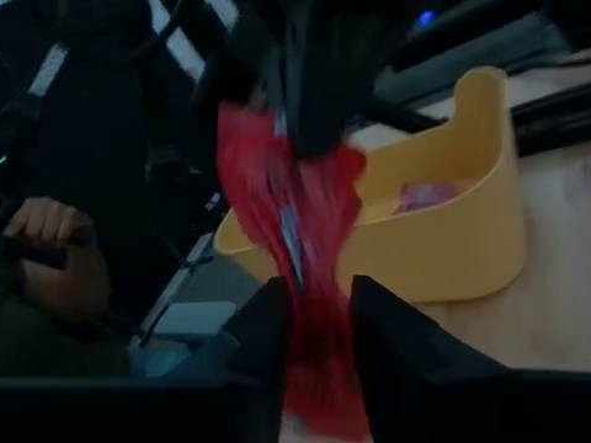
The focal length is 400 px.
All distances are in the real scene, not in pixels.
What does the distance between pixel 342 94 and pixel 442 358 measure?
0.09 meters

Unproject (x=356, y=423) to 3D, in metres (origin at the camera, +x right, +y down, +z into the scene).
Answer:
(0.015, 0.052, 0.103)

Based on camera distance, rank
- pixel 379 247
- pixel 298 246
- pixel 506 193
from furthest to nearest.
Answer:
pixel 379 247 → pixel 506 193 → pixel 298 246

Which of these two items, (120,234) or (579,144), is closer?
(579,144)

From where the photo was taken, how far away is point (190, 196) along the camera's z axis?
27.18 inches

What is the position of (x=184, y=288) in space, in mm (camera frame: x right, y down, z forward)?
(-713, 428, 2502)

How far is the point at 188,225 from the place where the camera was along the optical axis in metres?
2.62

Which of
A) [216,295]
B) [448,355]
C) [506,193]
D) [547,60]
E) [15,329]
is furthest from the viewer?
[216,295]

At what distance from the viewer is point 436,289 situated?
33.2cm

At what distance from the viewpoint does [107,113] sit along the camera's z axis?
86.67 inches

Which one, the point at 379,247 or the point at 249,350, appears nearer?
the point at 249,350

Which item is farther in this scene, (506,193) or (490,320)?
(490,320)

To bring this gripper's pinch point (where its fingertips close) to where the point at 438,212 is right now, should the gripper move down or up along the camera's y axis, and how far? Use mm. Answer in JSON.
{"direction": "up", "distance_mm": 25}

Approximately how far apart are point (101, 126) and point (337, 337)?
7.960 feet

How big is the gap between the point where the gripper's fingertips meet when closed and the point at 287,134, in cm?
4.9

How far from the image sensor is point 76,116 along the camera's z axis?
210.2 cm

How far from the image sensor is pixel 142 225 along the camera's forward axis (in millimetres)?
2405

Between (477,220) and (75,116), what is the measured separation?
232.8 cm

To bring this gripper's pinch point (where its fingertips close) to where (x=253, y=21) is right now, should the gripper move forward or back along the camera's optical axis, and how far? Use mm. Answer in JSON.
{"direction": "forward", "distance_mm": 59}

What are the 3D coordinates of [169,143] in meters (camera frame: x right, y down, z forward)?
(-0.213, -0.132, 0.660)

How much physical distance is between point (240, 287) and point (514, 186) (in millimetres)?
1942

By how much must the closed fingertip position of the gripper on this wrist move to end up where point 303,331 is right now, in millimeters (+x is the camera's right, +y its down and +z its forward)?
(-1, 10, -6)

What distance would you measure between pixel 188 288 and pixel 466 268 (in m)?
2.33

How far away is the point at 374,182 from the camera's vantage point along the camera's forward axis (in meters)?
0.48

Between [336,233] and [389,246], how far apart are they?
7.84 inches

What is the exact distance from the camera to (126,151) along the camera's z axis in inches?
90.22

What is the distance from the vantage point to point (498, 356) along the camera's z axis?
0.29 m
